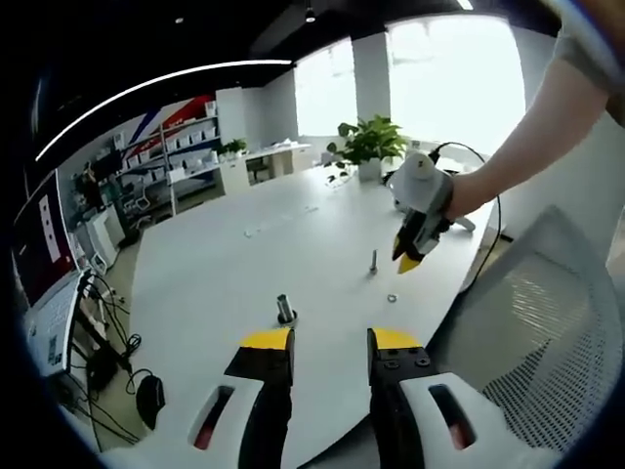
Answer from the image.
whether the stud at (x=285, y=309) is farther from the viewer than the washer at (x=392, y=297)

no

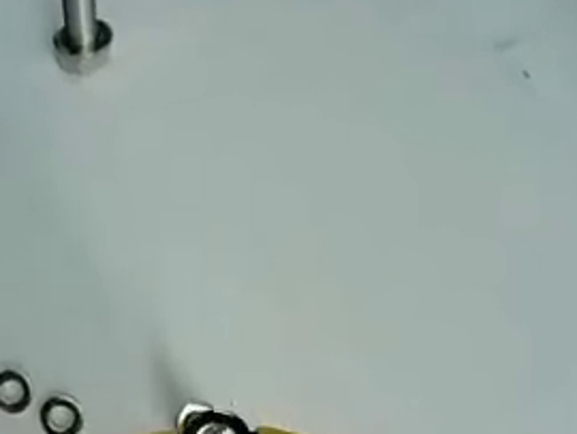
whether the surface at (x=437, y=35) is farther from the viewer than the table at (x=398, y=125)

yes

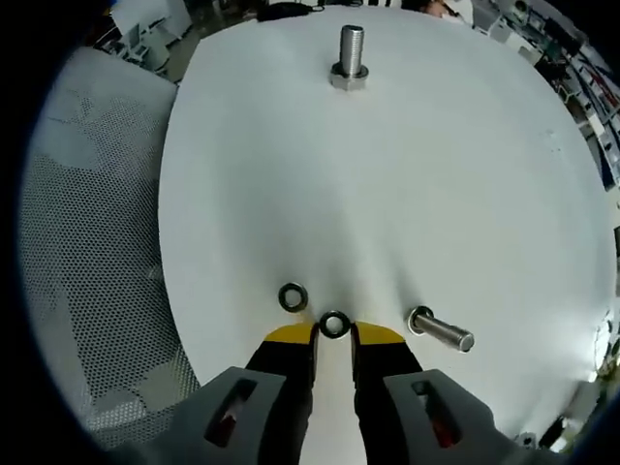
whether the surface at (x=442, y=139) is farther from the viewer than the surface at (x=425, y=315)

yes

